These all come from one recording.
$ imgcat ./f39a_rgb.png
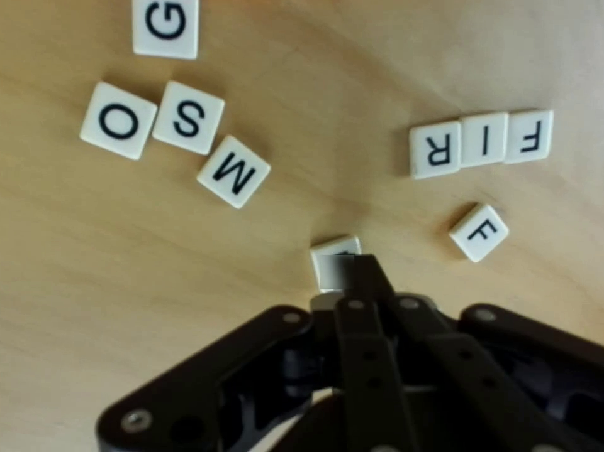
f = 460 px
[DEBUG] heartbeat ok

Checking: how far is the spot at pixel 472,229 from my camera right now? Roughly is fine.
Maybe 19 cm.

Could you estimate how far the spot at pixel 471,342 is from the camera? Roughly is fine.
Approximately 10 cm.

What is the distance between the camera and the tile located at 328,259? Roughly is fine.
I'd say 18 cm.

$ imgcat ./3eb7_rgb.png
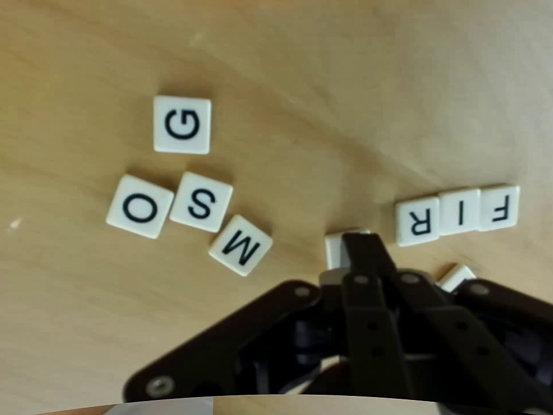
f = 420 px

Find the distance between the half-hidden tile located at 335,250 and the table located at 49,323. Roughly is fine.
I get 11 cm.

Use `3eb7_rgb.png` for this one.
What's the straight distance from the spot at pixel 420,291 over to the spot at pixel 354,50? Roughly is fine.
Looks like 9 cm.

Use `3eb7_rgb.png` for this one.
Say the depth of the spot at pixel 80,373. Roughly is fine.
Around 17 cm.

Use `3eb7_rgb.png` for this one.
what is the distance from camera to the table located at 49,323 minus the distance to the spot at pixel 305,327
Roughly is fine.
Depth difference is 4 cm.

